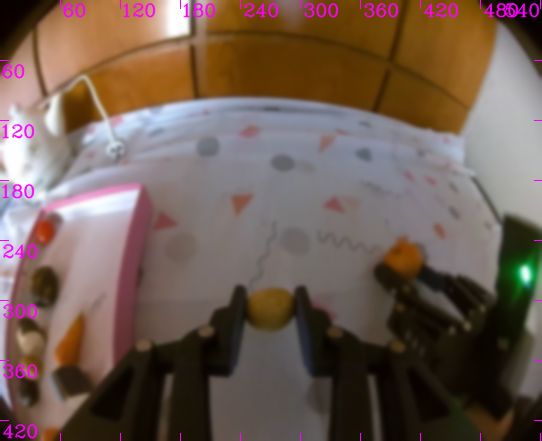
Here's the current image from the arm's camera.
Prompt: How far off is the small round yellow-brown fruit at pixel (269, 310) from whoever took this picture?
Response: Approximately 99 mm.

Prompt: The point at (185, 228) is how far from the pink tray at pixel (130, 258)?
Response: Approximately 61 mm.

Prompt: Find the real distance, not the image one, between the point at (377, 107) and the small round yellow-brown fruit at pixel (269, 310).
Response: Approximately 490 mm.

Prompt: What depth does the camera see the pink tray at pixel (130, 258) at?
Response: Approximately 138 mm.

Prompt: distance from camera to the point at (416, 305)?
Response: Approximately 115 mm.

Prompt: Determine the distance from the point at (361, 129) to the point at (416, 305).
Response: Approximately 338 mm.

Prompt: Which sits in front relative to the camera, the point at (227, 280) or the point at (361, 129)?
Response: The point at (227, 280).

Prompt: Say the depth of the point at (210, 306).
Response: Approximately 147 mm.

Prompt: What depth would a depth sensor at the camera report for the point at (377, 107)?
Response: Approximately 363 mm.

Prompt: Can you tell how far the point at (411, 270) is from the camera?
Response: Approximately 155 mm.

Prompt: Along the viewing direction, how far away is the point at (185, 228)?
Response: Approximately 184 mm.

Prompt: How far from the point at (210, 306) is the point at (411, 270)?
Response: Approximately 176 mm.

